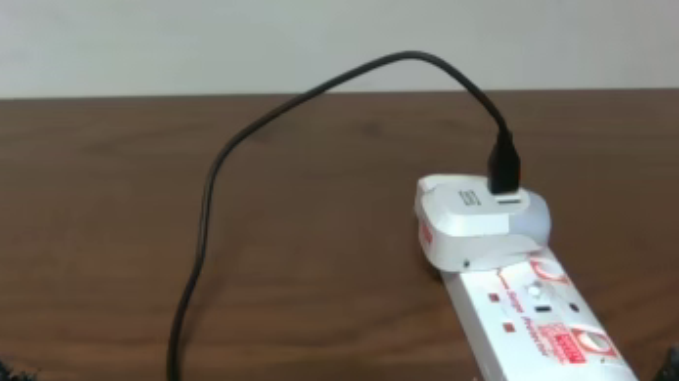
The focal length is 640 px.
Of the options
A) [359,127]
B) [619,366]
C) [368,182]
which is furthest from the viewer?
[359,127]

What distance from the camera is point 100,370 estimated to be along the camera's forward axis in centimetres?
31.4

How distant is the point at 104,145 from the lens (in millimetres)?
508

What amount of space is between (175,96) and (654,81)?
1.564ft

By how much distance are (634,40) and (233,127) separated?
39.8 centimetres

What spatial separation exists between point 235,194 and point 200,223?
49 millimetres

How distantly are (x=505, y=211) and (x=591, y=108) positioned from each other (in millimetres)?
309

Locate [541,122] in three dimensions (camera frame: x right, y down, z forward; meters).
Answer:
(0.181, -0.062, 0.577)

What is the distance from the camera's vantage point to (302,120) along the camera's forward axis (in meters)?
0.562

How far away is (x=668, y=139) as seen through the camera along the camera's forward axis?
1.818 feet

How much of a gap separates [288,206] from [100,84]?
0.254 meters

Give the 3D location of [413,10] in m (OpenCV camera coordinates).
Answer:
(0.068, -0.165, 0.582)

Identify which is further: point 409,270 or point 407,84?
point 407,84

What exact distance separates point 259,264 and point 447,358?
128mm

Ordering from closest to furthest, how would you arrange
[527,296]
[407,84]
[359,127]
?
1. [527,296]
2. [359,127]
3. [407,84]

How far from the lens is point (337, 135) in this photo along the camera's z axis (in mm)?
538

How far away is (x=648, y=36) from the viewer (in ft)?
2.043

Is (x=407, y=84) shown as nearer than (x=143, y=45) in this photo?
No

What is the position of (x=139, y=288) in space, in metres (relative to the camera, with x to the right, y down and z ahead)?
(-0.116, 0.057, 0.366)

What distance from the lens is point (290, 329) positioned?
344mm

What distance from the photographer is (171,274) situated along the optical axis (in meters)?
0.378

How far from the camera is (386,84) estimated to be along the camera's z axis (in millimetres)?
622

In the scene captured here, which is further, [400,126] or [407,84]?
[407,84]
